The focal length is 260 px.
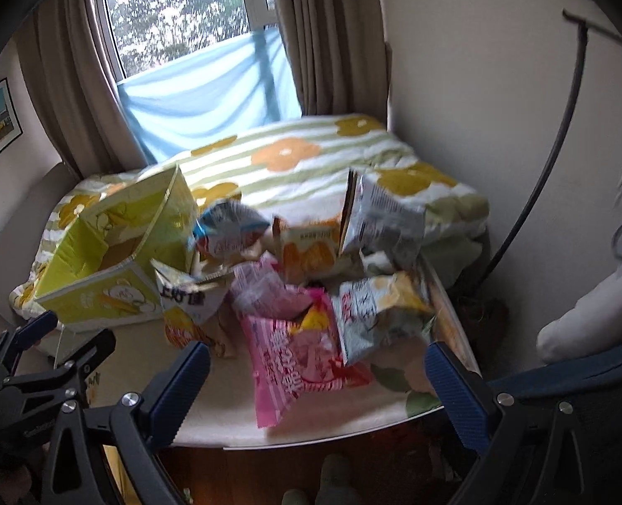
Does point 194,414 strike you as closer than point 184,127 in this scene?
Yes

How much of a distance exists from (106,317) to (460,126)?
3.664 ft

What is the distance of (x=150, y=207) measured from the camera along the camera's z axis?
1.471ft

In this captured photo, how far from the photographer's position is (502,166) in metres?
0.585

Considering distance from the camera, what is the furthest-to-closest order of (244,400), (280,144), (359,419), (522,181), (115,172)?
(115,172) → (280,144) → (522,181) → (244,400) → (359,419)

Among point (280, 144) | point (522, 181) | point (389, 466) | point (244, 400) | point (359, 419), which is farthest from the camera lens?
point (280, 144)

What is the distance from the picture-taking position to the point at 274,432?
0.214 metres

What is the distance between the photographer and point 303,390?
202 mm

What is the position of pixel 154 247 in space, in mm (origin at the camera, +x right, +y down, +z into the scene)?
(-199, -10, 281)

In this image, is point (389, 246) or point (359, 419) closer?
point (359, 419)

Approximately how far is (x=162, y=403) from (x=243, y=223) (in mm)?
274

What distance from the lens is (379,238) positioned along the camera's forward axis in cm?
27.8

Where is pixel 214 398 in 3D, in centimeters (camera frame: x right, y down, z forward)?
(-11.6, 16.9, 24.9)

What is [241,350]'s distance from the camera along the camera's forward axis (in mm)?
288

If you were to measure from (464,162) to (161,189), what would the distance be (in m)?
0.948

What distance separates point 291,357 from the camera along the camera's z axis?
0.703ft

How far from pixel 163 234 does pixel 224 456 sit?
89.6cm

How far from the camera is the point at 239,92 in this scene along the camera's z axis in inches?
51.30

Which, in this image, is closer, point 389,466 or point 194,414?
point 194,414

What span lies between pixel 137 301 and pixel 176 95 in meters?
1.512

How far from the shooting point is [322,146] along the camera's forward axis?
101.2cm

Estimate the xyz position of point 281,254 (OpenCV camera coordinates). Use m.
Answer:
(-0.037, 0.002, 0.316)

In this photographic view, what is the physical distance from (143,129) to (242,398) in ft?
5.813
